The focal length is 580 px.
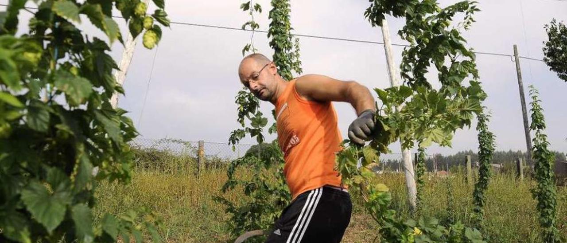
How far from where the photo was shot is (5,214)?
1.23m

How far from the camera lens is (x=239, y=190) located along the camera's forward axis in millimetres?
9766

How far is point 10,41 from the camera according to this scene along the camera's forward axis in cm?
112

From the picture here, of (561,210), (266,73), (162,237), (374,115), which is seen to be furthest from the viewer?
(561,210)

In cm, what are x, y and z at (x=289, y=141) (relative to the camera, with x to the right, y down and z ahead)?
(3, 11, 311)

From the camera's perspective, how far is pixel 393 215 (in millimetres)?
3562

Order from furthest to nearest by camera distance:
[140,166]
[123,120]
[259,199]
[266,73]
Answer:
[140,166] → [259,199] → [266,73] → [123,120]

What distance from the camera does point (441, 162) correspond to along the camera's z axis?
57.9 ft

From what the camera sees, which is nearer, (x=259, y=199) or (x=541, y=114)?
(x=259, y=199)

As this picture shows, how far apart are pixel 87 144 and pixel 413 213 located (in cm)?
789

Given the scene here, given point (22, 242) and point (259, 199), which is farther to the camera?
point (259, 199)

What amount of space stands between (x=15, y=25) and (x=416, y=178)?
8919mm

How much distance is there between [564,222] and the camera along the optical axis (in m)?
8.76

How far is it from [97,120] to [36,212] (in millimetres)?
317

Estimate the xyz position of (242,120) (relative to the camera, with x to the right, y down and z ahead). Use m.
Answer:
(-0.47, -0.01, 6.73)

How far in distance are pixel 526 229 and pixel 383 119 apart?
667 cm

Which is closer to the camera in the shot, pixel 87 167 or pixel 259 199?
pixel 87 167

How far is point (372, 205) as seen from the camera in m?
3.15

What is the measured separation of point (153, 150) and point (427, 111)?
9177 mm

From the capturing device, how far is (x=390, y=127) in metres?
2.75

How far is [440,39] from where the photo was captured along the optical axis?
399cm

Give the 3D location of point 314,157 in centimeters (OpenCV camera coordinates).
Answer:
(16, 18, 297)

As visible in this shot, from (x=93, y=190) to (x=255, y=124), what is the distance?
5.04 meters
